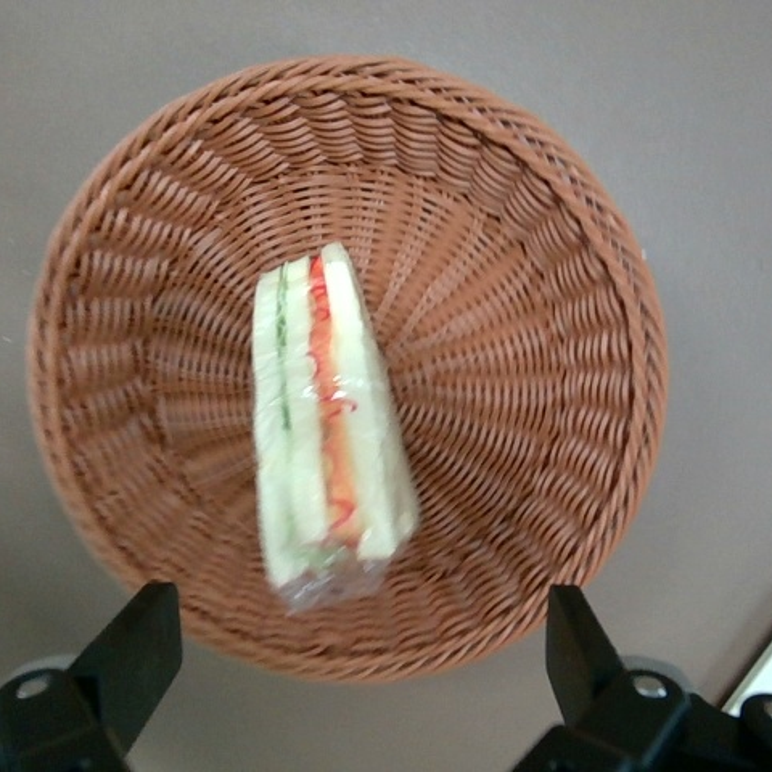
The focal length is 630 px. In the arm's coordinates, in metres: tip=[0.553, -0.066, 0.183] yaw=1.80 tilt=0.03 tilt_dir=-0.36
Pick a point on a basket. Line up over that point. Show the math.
Basket: pixel (509, 288)
Going straight down, the gripper lands at: (383, 501)
Offset right in the image ≈ 0.058 m
Offset up in the image ≈ 0.075 m
Image right, in the arm's axes = (cos(yaw), sin(yaw)) = (cos(1.80), sin(1.80)) = (-0.227, 0.974)
Image up, in the arm's axes = (-sin(yaw), cos(yaw)) = (-0.974, -0.227)
Move = offset right * image right + offset up * image up = 0.058 * (-0.227, 0.974) + 0.075 * (-0.974, -0.227) = (-0.086, 0.039) m
Goal = tip + move = (0.553, -0.066) + (-0.086, 0.039) = (0.467, -0.027) m
Distance to move = sqrt((-0.086)^2 + 0.039^2) = 0.094 m
Lined up before moving (within 0.02 m)? 0.094 >= 0.02, so no
